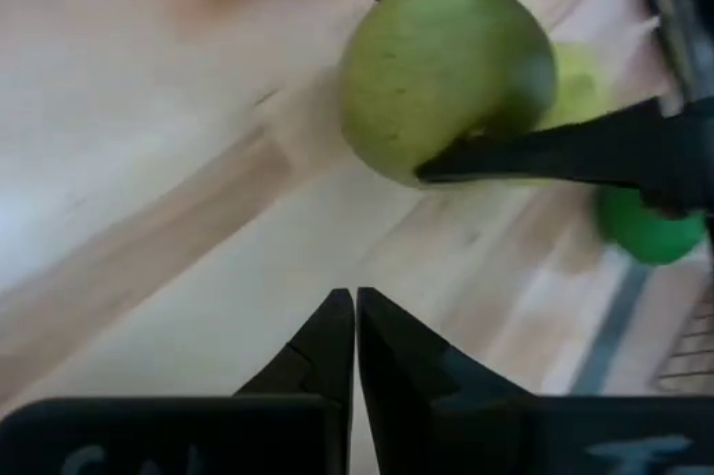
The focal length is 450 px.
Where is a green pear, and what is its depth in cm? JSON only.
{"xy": [448, 75], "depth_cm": 13.9}
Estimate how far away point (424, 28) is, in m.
0.140
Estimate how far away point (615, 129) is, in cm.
11.6
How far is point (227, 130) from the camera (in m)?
0.183
